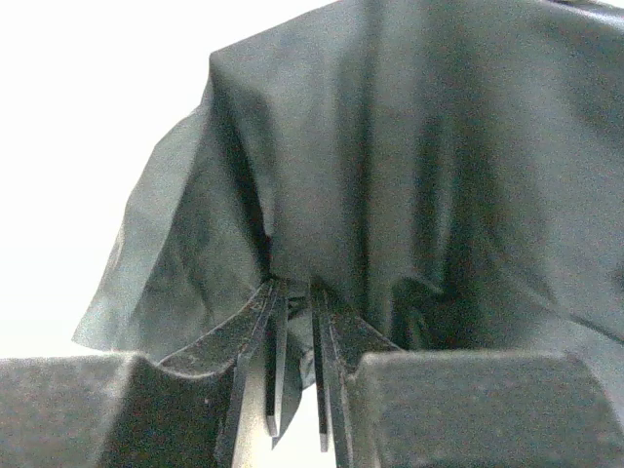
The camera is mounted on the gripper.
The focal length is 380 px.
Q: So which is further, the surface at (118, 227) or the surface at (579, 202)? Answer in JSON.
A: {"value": "surface at (118, 227)"}
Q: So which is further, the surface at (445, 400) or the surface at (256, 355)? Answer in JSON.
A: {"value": "surface at (256, 355)"}
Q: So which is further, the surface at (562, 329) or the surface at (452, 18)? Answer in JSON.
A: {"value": "surface at (562, 329)"}
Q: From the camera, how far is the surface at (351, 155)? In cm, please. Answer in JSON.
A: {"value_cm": 13.7}
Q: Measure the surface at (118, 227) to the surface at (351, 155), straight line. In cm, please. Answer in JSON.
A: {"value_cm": 10.0}
